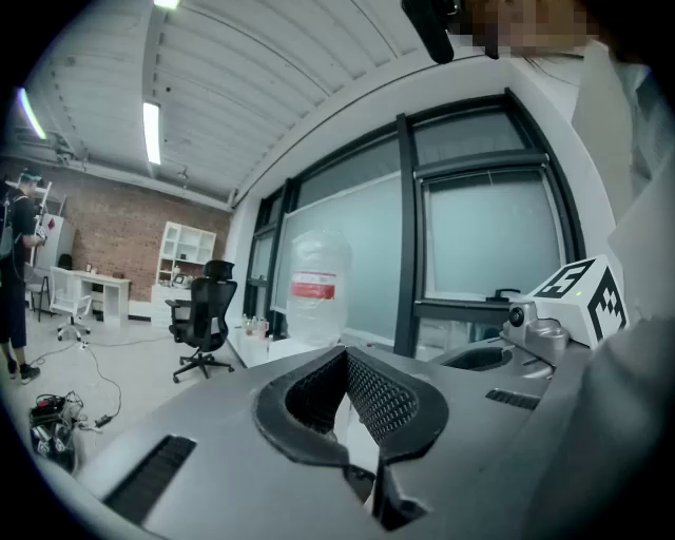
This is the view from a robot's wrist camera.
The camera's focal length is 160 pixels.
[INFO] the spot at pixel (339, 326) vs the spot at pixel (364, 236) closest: The spot at pixel (339, 326).
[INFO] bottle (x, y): (313, 301)
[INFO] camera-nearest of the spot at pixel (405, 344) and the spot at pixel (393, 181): The spot at pixel (405, 344).
